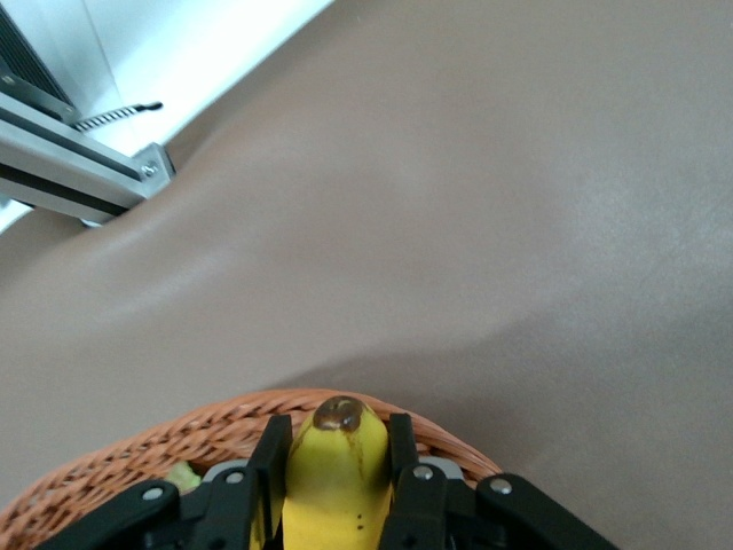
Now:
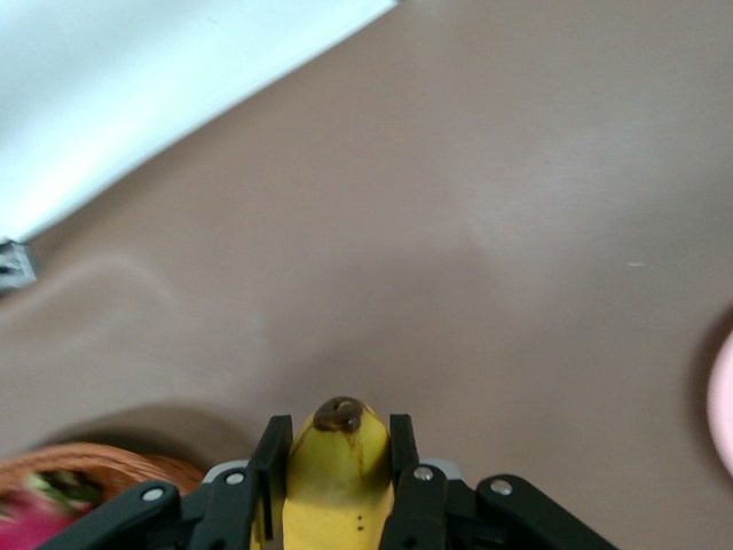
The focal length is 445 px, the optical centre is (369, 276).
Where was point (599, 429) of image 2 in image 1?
out of view
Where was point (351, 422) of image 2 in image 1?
moved
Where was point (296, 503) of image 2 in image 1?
moved
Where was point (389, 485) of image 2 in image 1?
moved
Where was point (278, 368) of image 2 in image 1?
[594, 253]
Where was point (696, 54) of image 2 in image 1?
out of view
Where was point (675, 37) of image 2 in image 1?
out of view
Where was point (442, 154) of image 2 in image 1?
out of view
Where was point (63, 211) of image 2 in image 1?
[216, 94]
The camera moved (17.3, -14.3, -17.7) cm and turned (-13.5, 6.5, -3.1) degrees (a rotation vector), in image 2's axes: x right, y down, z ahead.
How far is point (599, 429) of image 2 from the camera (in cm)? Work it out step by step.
In image 1: out of view, so can't triangulate
Depth ≈ 35.3 cm
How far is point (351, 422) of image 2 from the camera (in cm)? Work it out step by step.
In image 1: it moved, so can't triangulate
Depth ≈ 13.6 cm
